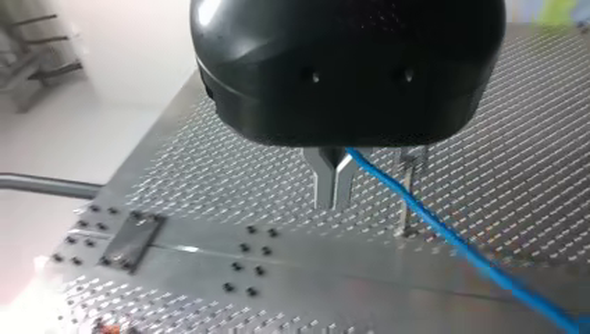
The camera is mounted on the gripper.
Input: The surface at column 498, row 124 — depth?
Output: The distance between the lens and the surface at column 498, row 124 is 684 mm.
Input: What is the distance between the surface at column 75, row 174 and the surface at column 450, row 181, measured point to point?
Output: The distance of the surface at column 75, row 174 from the surface at column 450, row 181 is about 1645 mm.
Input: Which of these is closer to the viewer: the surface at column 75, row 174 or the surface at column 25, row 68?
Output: Of the surface at column 75, row 174 and the surface at column 25, row 68, the lower depth value goes to the surface at column 75, row 174.
